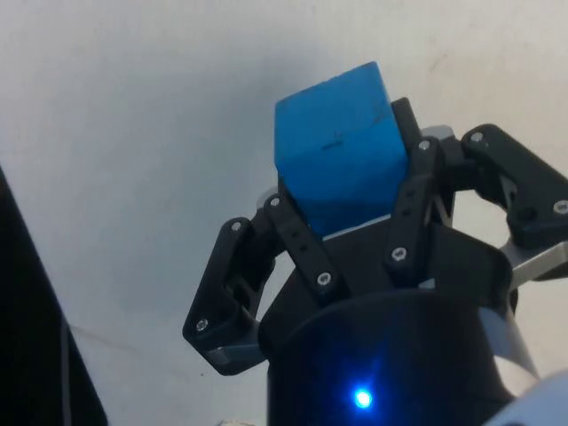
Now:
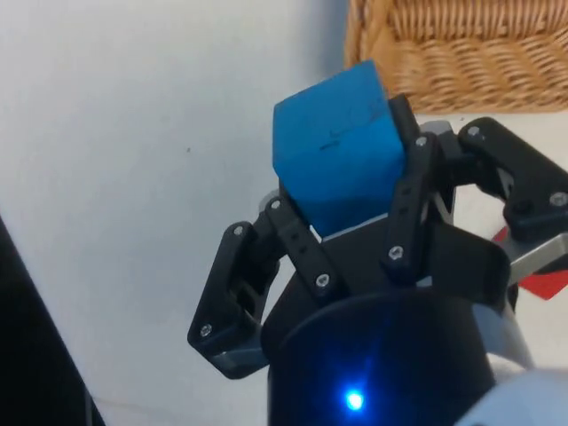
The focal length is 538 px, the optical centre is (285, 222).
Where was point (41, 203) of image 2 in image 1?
[9, 23]
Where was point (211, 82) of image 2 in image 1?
out of view
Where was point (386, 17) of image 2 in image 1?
out of view
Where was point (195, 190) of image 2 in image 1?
[230, 21]
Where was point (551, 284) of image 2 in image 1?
out of view
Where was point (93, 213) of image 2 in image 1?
[82, 45]
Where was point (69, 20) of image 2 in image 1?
out of view
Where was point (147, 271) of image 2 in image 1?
[150, 143]
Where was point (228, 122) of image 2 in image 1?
out of view
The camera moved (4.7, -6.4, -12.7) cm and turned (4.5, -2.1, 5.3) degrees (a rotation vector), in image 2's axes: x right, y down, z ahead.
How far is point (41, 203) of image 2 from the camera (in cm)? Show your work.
Same point in image 1: (9, 23)
Lens distortion: small
Without the rotation = (9, 23) rotated by (-4.5, 2.1, -5.3) degrees = (25, 97)
Shift in y = 97 - 203 = -106 px
Pixels from centre = 97 - 222 = -125 px
Depth = (focal length * move down - pixels from centre * move ahead) / shift = (538 * (-6.4) - (-125) * (-12.7)) / (-106) = (-3443.2 - 1587.5) / (-106) = -5030.7 / (-106) = 47.5 cm
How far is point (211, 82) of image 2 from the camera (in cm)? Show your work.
Same point in image 1: out of view, so can't triangulate
Estimated depth ≈ 40.6 cm
